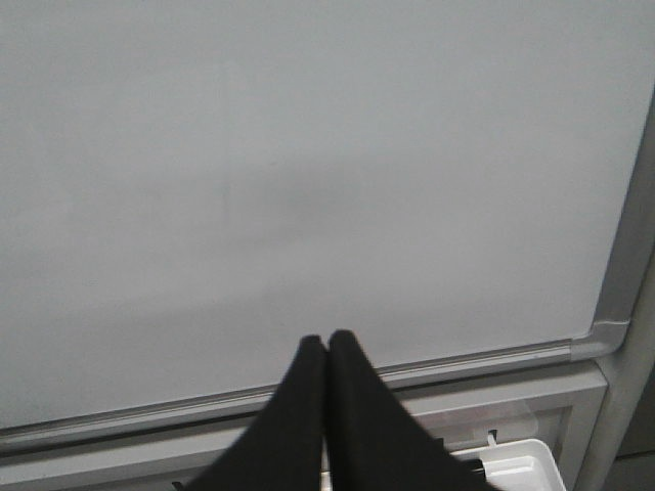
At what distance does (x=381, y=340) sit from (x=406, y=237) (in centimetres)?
7.4

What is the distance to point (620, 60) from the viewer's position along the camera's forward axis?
20.4 cm

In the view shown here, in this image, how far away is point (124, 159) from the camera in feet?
0.677

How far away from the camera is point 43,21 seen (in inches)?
6.79

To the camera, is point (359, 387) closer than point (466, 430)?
Yes

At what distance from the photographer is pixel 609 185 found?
241mm

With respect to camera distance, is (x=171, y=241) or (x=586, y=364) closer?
(x=171, y=241)

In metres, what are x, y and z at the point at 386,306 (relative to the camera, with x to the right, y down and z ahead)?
(0.030, 0.039, 0.274)

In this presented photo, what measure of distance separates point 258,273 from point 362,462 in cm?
19.0

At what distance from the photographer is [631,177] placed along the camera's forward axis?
24.1 cm

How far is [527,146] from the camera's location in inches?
8.77

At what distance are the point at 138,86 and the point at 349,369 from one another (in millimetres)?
146

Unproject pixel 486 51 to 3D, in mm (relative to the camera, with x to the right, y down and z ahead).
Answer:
(60, -71, 194)

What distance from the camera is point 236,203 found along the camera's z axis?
22.5cm

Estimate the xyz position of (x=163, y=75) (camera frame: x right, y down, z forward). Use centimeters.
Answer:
(-6.2, -5.9, 18.7)

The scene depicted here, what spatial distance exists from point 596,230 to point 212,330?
8.17 inches

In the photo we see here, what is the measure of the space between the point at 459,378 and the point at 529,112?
0.198m

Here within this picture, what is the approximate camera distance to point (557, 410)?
1.181ft

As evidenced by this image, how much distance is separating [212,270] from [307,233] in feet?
0.168

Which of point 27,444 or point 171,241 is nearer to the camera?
point 171,241

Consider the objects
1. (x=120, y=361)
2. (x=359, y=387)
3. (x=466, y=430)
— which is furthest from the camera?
(x=466, y=430)

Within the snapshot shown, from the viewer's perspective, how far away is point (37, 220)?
0.220m

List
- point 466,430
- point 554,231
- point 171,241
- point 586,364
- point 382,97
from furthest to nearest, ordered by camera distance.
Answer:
point 466,430 > point 586,364 > point 554,231 > point 171,241 > point 382,97
